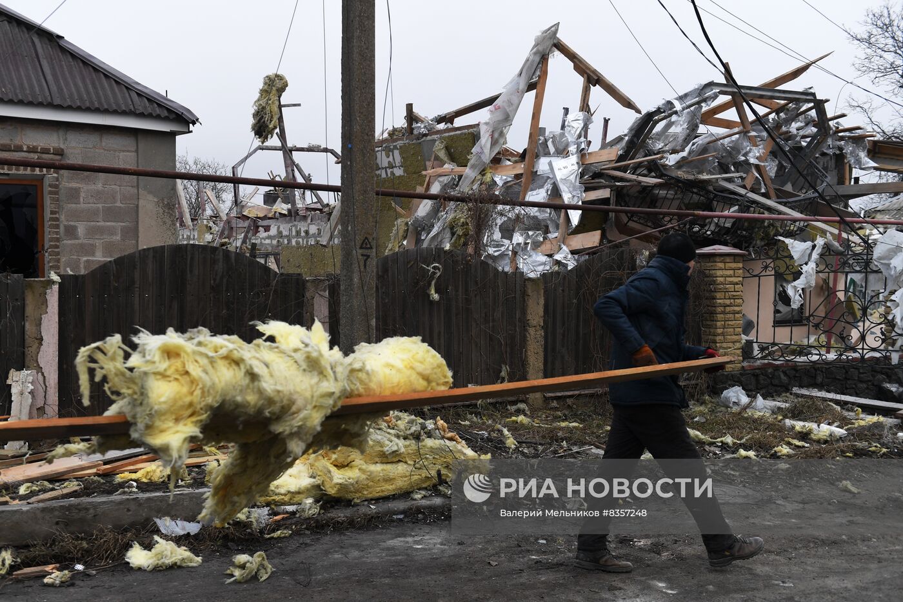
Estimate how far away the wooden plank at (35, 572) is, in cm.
426.2
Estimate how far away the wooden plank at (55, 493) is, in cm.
517.2
